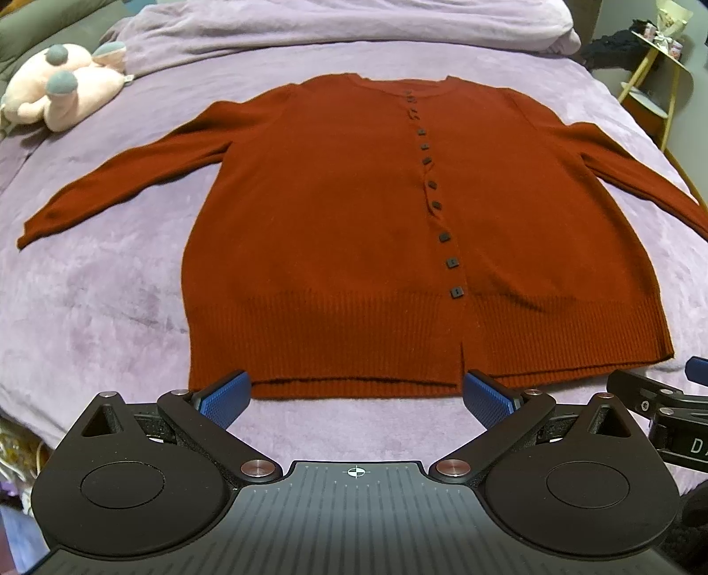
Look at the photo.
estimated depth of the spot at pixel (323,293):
9.9 inches
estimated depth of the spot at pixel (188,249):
10.9 inches
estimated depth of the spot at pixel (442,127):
15.2 inches
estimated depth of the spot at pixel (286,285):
10.1 inches
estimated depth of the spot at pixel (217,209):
12.0 inches
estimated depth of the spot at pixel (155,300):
10.5 inches
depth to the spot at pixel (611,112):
19.0 inches
